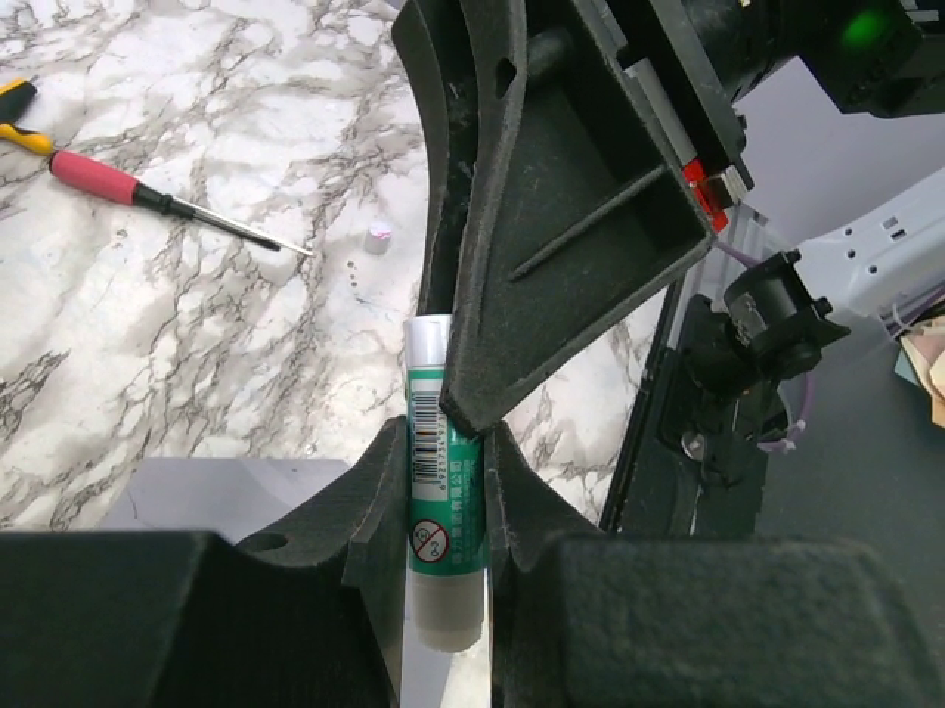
Between the glue stick located at 448,505 and the red-handled screwdriver located at 77,170, which sits closer to the tool tip?
[A] the glue stick
[B] the red-handled screwdriver
[A]
